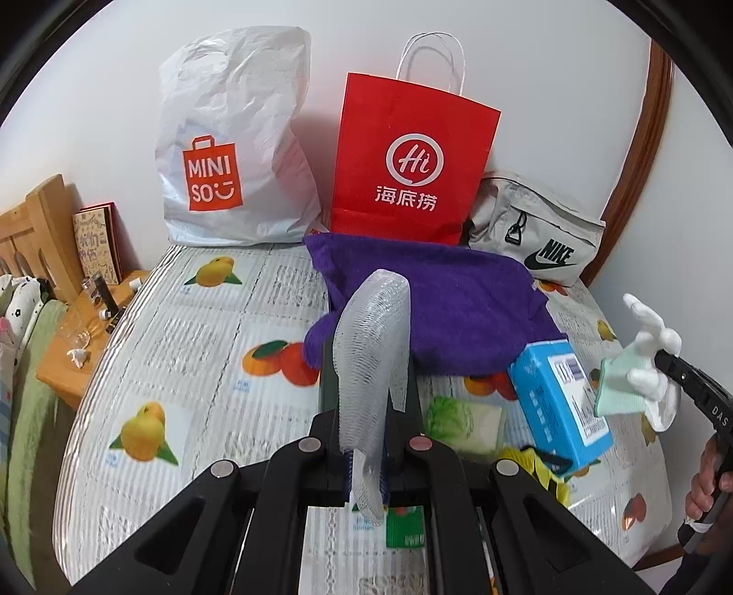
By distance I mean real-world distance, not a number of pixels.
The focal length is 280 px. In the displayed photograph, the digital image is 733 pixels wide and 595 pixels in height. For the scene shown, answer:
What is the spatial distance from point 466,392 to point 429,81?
507 mm

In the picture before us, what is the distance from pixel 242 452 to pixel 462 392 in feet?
0.780

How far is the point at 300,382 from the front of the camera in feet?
0.899

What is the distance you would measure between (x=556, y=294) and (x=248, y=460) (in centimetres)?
60.4

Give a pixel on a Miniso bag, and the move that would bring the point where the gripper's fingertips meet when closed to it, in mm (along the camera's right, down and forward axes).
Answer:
[229, 160], offset (-159, -224, 144)

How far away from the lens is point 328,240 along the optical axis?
0.382 meters

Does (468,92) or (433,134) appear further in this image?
(468,92)

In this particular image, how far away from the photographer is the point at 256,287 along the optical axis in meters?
0.353

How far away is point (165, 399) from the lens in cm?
22.5

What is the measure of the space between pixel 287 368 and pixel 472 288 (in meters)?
0.305

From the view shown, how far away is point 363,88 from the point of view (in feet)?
0.939

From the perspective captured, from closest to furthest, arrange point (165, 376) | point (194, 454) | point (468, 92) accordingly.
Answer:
point (194, 454) < point (165, 376) < point (468, 92)

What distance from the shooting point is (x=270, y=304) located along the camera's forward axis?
0.337 m

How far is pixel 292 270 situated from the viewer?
387 mm

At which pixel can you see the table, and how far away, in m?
(193, 357), 0.266 m

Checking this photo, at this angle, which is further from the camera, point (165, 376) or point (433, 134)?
point (433, 134)

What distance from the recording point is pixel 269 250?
412 mm

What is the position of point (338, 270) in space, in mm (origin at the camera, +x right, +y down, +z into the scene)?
(-32, -64, 372)

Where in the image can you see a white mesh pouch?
(374,348)

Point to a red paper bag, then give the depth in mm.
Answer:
(412, 160), 364 mm

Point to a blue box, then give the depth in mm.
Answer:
(561,403), 233 mm

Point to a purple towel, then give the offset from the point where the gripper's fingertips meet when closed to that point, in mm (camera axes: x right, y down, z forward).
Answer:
(449, 298), offset (128, -64, 267)

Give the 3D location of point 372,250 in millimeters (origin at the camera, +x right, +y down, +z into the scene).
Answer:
(16, -101, 411)
